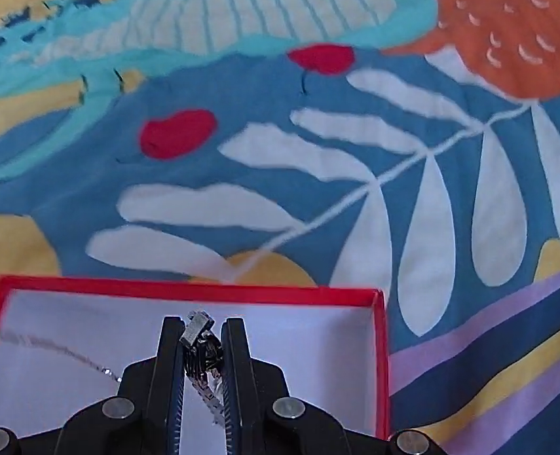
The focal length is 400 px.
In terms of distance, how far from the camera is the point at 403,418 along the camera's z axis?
0.17 m

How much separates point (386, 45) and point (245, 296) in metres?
0.28

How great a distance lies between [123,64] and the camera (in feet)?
1.18

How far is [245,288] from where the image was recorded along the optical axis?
0.588 ft

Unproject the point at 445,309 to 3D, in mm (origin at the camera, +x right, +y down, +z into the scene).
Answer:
(88, 42, 197)

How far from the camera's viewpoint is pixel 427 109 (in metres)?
0.28

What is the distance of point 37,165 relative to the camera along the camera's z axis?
0.29 m

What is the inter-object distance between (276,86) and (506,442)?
283 millimetres

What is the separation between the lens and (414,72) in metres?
0.30

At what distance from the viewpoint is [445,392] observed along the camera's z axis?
0.17 meters

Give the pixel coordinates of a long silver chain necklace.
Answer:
(49, 347)

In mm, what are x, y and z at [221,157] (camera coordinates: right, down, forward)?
(-39, -47, 268)

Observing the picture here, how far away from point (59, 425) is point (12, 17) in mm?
692

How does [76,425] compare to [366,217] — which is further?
[366,217]

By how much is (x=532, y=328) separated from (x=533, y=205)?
3.14 inches

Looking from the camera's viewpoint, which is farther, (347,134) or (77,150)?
(77,150)

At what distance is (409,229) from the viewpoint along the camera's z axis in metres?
0.23

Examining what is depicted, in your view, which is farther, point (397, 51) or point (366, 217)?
point (397, 51)
